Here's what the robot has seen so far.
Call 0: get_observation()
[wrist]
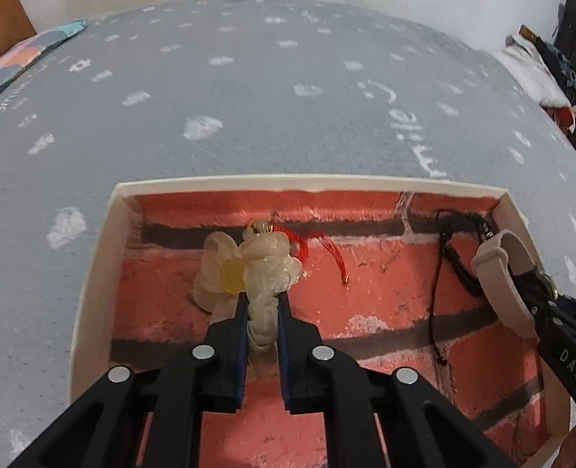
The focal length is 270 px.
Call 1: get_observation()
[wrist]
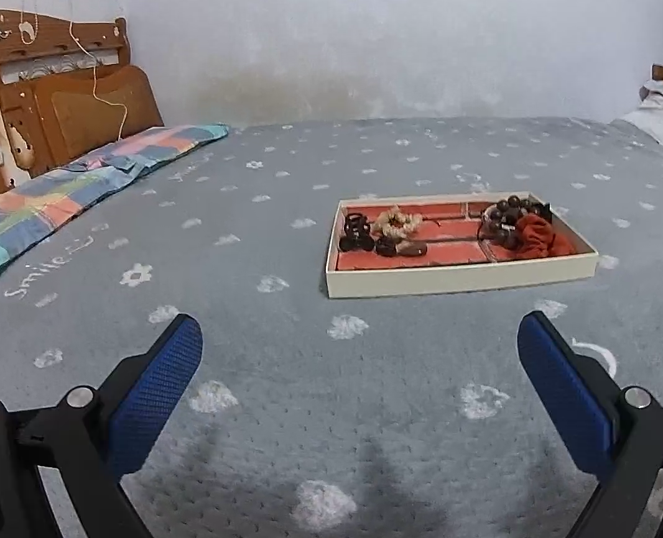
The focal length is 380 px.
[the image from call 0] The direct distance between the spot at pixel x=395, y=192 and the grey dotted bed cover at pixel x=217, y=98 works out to 22.0 centimeters.
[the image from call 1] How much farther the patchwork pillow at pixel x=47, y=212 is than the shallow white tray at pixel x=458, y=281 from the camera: 24.7 centimeters.
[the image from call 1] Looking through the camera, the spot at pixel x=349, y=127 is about 142.6 centimeters away.
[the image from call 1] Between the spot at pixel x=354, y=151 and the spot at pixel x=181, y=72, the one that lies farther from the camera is the spot at pixel x=181, y=72.
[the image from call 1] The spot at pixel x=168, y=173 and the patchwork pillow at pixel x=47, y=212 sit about 42.2 centimeters from each other.
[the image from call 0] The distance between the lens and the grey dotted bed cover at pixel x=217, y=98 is 27.8 centimeters.
